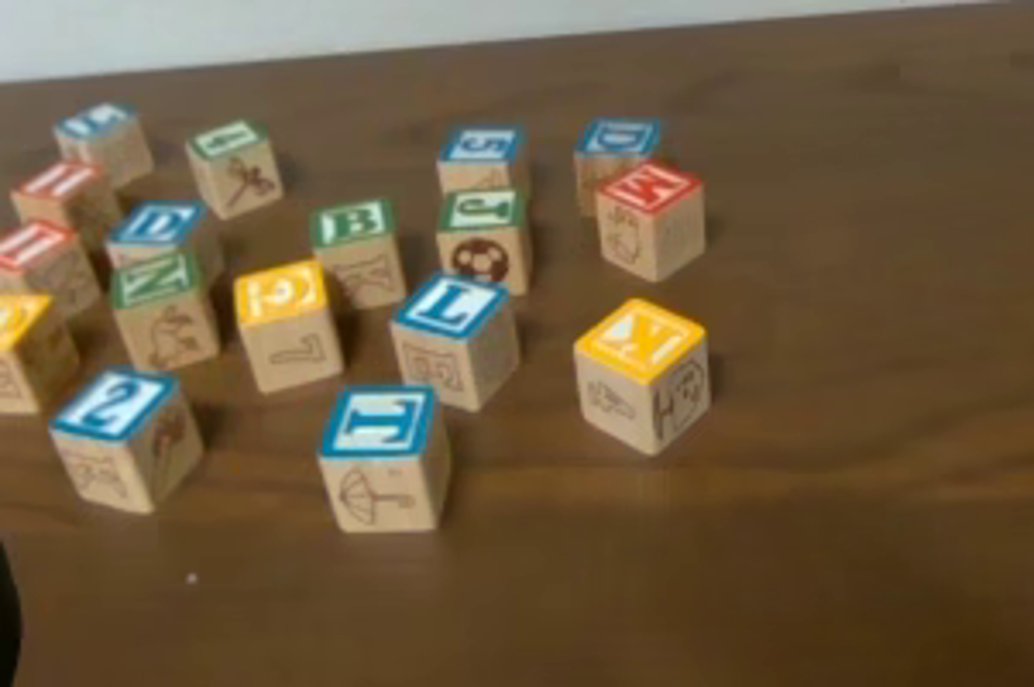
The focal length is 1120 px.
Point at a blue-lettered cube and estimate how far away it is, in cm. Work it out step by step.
Position in the image: (458, 310)
Edges: (456, 276), (456, 407)
Size in the image = 407 - 276 = 131 px
Real size ≈ 4.3 cm
Distance from the camera = focal length × real size / size in the image = 1120 × 4.3 / 131 = 36.8 cm
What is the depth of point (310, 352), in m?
0.379
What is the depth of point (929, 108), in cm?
50.2
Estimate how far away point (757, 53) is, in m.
0.573
